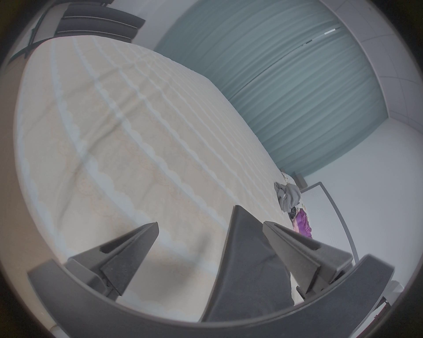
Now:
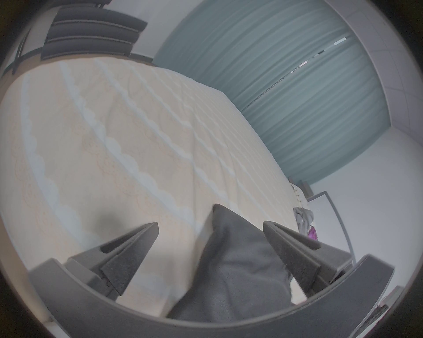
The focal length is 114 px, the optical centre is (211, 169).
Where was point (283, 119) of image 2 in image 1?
[273, 105]
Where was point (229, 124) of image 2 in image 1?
[193, 83]
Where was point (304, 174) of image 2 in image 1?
[298, 165]
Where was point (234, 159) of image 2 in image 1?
[174, 88]
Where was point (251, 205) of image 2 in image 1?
[176, 113]
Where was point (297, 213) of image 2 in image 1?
[279, 188]
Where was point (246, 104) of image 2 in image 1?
[235, 90]
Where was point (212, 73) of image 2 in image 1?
[203, 62]
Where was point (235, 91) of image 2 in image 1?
[225, 79]
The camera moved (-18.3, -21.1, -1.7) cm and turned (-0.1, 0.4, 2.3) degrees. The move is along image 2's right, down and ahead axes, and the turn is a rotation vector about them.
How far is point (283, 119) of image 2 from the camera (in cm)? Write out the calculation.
In image 1: (273, 105)
Lens distortion: too large to triangulate
Depth by eye ≈ 127.8 cm
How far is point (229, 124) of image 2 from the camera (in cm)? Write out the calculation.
In image 1: (193, 83)
Lens distortion: too large to triangulate
Depth by eye ≈ 47.8 cm
